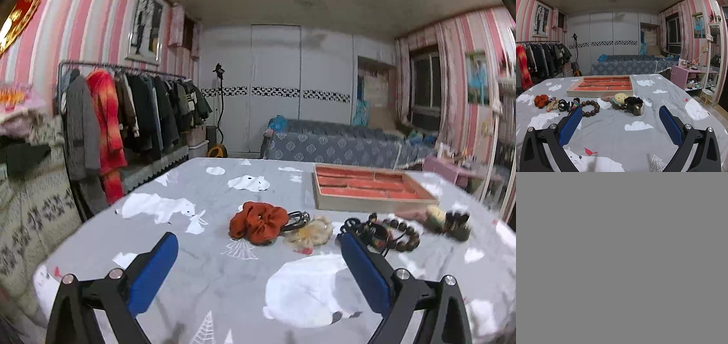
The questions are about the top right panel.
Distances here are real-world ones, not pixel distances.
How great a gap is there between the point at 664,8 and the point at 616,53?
9.233ft

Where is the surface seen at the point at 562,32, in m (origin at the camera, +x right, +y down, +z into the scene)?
(-2.362, -2.071, 2.649)

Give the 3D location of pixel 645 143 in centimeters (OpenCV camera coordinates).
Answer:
(5.9, 14.2, 19.2)

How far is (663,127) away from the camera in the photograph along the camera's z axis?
231 millimetres

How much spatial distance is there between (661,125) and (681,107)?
138mm

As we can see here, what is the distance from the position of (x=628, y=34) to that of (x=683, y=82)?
2853 millimetres

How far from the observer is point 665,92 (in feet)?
1.44

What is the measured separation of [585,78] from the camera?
63.4cm

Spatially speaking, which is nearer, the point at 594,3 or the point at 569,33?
the point at 594,3

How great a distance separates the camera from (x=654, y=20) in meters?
3.08

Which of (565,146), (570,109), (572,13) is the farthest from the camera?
(572,13)

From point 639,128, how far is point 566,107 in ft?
0.88

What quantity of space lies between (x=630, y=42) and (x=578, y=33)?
7.173 ft

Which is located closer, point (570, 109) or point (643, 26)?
point (570, 109)

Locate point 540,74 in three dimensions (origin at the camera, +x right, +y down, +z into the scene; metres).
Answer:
(-1.714, -0.206, 1.393)

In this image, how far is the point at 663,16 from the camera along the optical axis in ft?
8.49

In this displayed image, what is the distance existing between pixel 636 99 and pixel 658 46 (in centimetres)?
393.3

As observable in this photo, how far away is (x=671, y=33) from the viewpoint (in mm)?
2852

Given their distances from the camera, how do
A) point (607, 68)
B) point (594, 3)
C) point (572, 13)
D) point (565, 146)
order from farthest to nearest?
1. point (572, 13)
2. point (594, 3)
3. point (607, 68)
4. point (565, 146)

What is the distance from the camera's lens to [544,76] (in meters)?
1.48

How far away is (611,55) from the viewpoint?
3407 millimetres

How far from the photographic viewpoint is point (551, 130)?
0.05m
